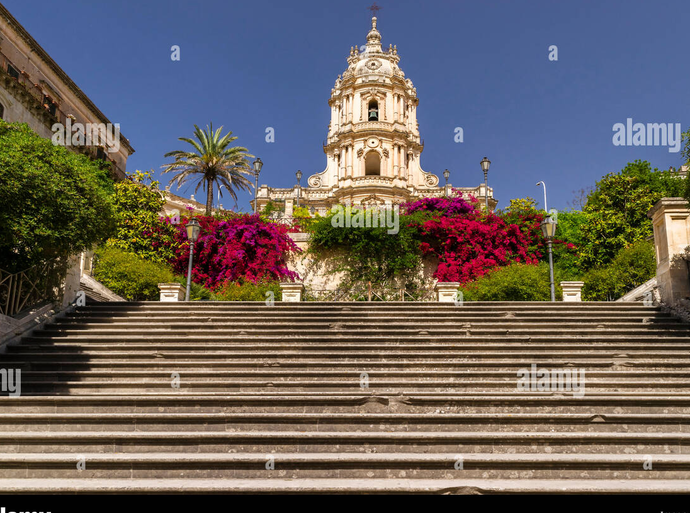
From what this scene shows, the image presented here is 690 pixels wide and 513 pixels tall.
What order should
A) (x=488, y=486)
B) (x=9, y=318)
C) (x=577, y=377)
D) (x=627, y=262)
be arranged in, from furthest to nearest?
(x=627, y=262), (x=9, y=318), (x=577, y=377), (x=488, y=486)

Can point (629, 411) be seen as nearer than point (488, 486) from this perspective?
No

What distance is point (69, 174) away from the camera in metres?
11.1

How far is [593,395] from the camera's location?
7.46 meters

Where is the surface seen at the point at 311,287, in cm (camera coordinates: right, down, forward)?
(-138, 127, 2250)

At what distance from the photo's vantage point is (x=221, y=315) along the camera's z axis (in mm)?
11970

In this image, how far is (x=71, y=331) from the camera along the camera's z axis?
10686 millimetres

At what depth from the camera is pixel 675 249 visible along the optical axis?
1165cm

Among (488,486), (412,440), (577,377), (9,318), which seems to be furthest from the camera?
(9,318)

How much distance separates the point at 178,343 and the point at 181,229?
1532 centimetres

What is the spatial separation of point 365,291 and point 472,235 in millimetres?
5156

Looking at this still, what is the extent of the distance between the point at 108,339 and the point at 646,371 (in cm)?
934

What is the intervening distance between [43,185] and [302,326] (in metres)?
5.58

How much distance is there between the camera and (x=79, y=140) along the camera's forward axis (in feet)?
115

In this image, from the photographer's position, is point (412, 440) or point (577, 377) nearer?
point (412, 440)

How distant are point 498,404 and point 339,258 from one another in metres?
16.0

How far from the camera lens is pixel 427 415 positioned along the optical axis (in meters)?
6.68

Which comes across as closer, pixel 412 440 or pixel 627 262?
pixel 412 440

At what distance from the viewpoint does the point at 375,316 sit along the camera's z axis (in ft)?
38.4

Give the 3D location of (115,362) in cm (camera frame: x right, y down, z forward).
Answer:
(-380, 176, 918)

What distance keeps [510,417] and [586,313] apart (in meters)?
5.82

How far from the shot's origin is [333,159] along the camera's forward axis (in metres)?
53.5

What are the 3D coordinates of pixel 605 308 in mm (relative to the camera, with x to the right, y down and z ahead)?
(5796, 1160, 11843)
